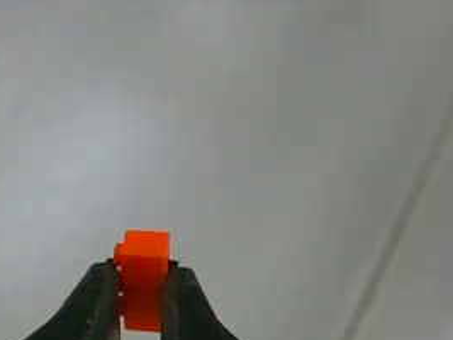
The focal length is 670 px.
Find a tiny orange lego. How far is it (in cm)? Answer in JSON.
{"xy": [143, 249], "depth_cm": 13.8}
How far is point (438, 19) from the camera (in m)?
0.557
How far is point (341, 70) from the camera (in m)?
0.459
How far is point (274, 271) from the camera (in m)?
0.409
